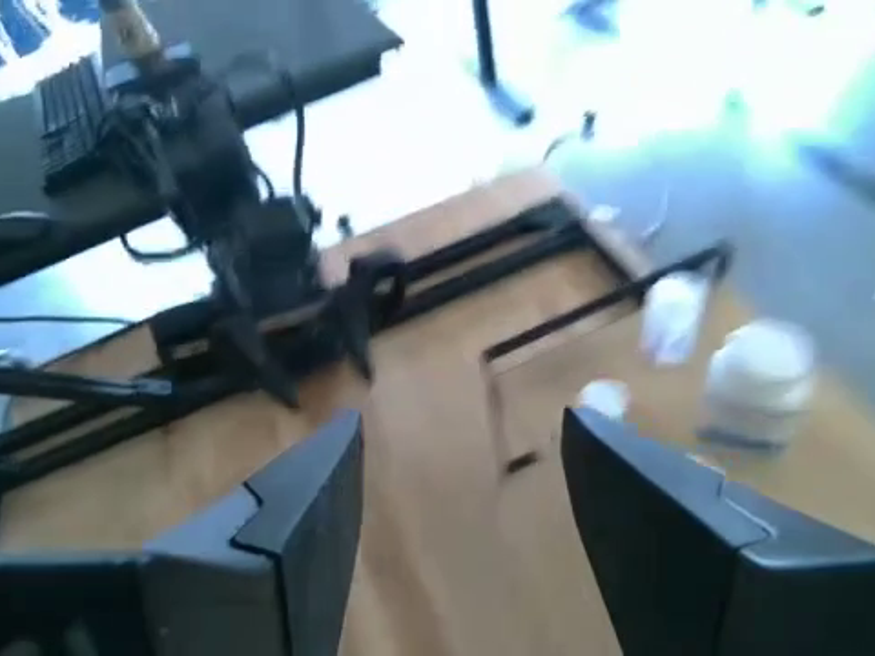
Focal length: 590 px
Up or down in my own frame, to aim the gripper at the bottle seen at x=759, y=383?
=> down
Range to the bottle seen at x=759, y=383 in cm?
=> 30.8 cm
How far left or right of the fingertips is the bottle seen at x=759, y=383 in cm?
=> 17.0 cm right
